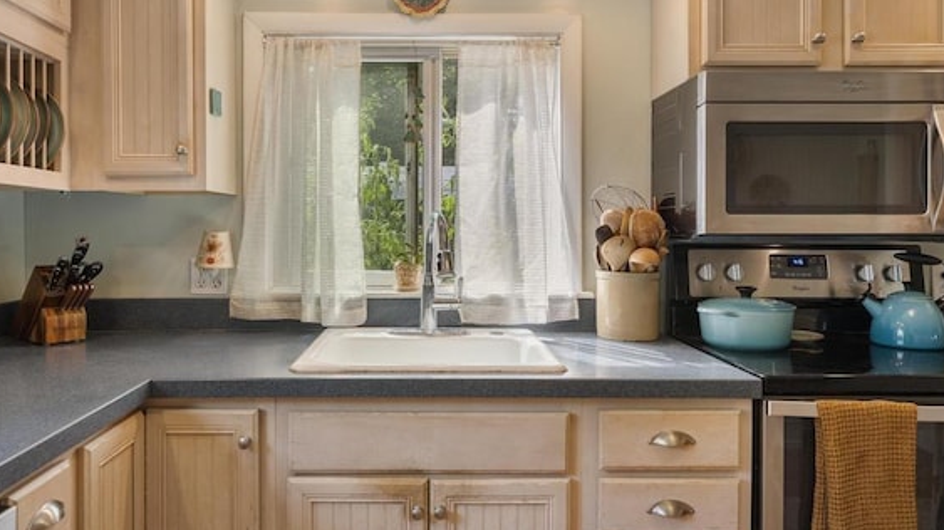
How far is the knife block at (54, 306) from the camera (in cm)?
192.8
